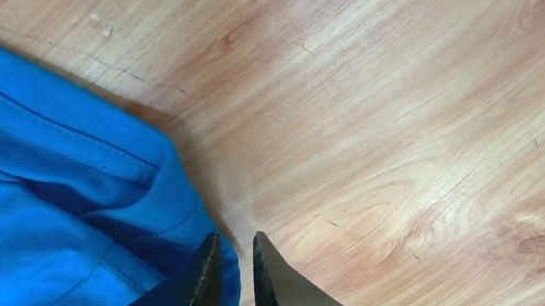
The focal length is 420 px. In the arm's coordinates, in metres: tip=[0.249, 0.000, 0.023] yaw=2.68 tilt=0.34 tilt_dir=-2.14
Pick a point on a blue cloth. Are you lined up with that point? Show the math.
Blue cloth: at (46, 203)
Where the gripper would land: (236, 230)
Error right in the picture ≈ -0.060 m
Error up in the picture ≈ 0.022 m
Picture right, in the arm's axes = (cos(yaw), sin(yaw)) = (cos(2.68), sin(2.68)) = (-0.895, 0.445)
Picture up, in the arm's axes = (-sin(yaw), cos(yaw)) = (-0.445, -0.895)
Move = error right · picture right + error up · picture up = -0.060 · (-0.895, 0.445) + 0.022 · (-0.445, -0.895) = (0.044, -0.046) m
Target = tip + move = (0.249, 0.000) + (0.044, -0.046) = (0.293, -0.046) m
Distance to move = √(0.044² + (-0.046)²) = 0.064 m
Lined up (within 0.02 m)? 0.064 ≥ 0.02, so no
